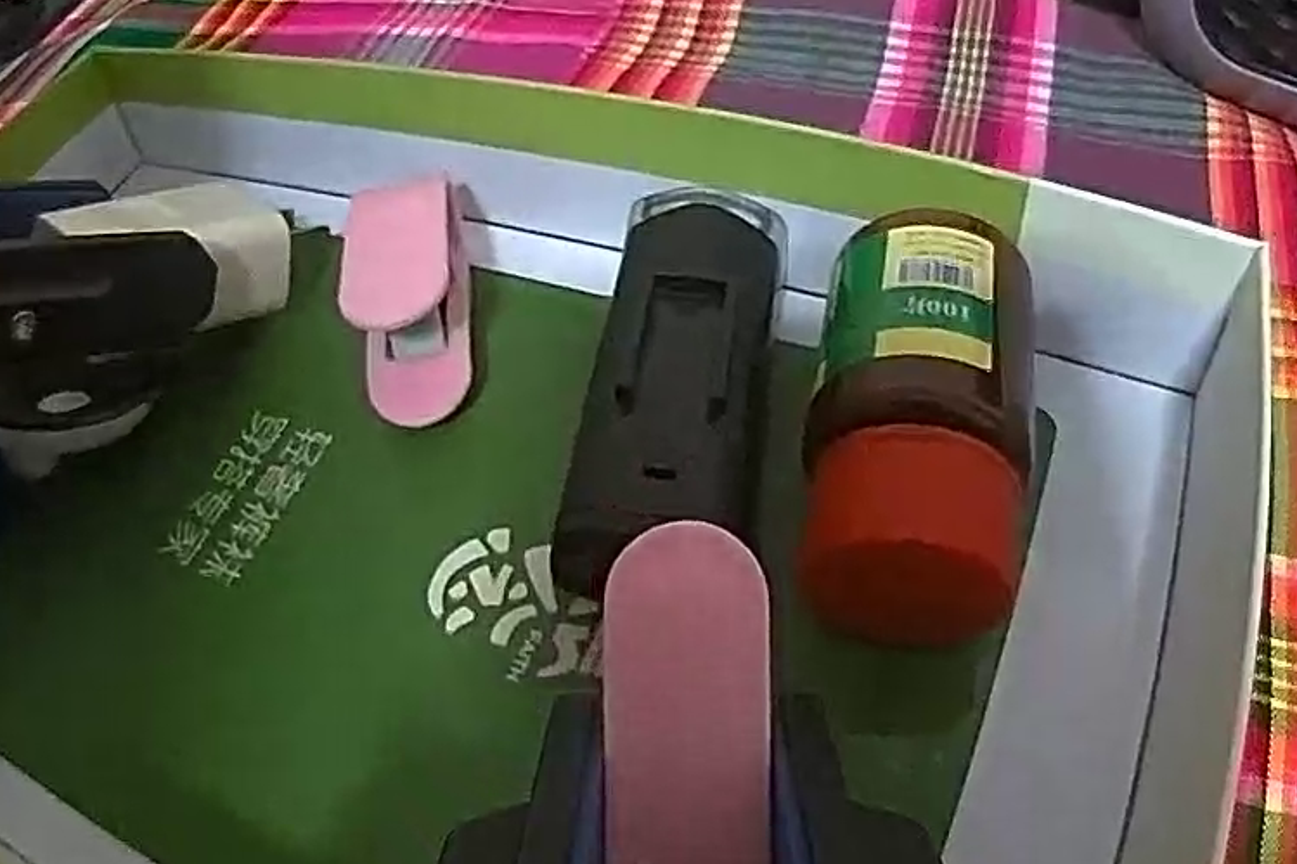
the pink clip @ (x=399, y=272) vs the red cap farther: the pink clip
width across the red cap: 2.7cm
dist the red cap @ (x=908, y=554) to the pink clip @ (x=399, y=272): 8.9cm
